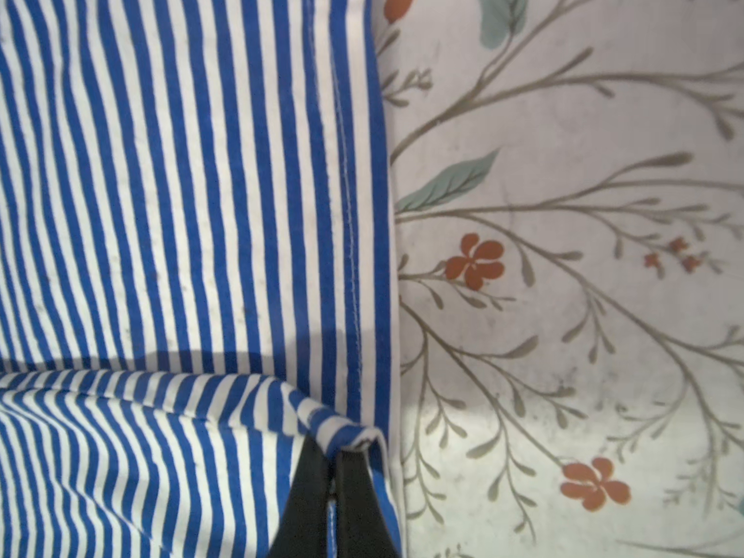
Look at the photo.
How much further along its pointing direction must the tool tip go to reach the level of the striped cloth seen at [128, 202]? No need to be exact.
Approx. 5 centimeters
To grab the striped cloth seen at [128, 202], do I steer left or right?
Left
